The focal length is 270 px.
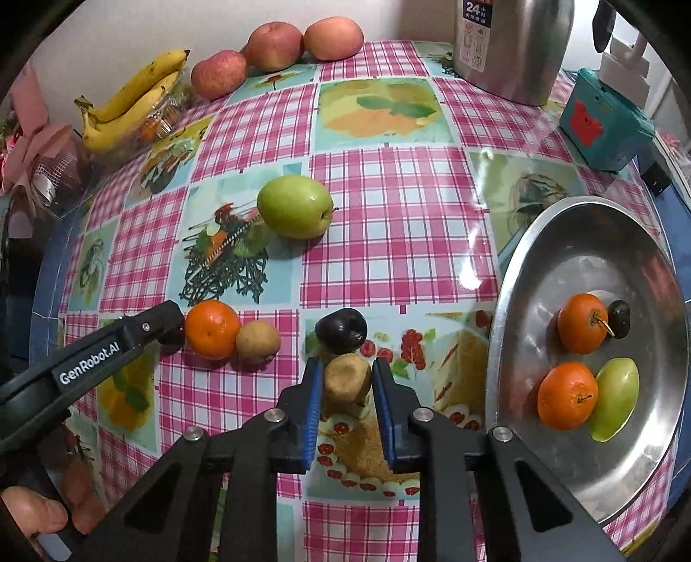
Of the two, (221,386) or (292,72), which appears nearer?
(221,386)

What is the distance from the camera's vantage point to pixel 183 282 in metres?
0.18

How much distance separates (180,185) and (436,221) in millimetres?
234

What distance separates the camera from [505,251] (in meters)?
0.14

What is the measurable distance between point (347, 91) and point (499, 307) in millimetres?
237

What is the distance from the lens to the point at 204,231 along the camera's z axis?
18.8cm

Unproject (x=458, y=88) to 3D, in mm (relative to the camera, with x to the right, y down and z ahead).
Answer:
(116, -210, 187)

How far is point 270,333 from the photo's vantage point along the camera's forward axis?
13.8 cm

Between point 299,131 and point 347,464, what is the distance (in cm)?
25.1

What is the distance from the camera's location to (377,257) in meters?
0.16

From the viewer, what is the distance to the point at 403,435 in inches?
2.74

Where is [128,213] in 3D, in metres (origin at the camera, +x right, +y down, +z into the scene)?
(-0.249, -0.096, 0.219)

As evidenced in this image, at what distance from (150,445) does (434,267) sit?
0.842 ft

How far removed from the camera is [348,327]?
0.421 ft

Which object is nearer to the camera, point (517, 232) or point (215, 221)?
point (517, 232)

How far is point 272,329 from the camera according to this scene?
0.461ft

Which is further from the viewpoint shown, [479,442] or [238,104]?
[238,104]

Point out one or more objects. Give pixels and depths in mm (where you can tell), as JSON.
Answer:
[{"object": "steel bowl", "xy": [510, 302], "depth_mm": 108}, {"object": "teal box", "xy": [602, 121]}, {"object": "green apple", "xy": [296, 212], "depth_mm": 140}, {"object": "steel flask", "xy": [510, 47]}]
